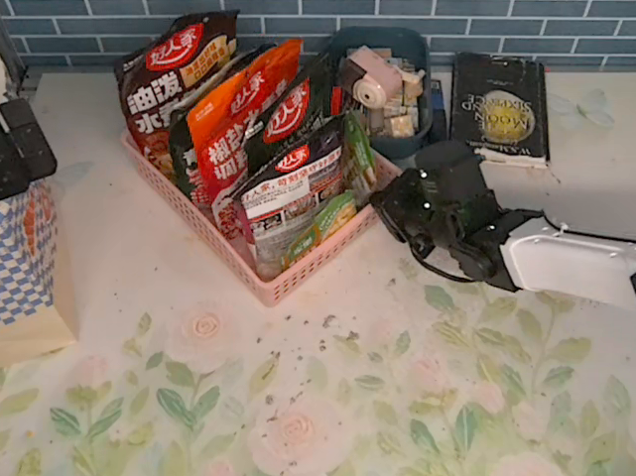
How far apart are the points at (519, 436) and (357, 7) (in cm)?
67.3
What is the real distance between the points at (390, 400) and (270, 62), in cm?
43.7
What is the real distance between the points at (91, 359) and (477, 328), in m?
0.491
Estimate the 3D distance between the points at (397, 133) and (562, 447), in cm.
48.2
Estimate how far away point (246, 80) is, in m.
0.882
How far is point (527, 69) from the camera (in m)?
1.226
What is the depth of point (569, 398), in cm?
88.9
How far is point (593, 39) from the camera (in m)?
1.231
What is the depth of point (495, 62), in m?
1.231
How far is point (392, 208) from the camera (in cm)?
86.8
